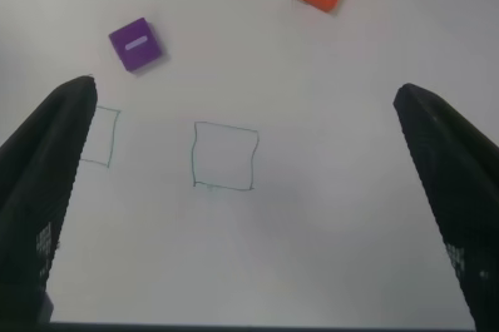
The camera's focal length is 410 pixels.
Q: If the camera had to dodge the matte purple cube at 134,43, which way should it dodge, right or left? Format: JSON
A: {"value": "right"}
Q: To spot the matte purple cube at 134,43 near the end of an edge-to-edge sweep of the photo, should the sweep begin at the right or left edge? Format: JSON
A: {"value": "right"}
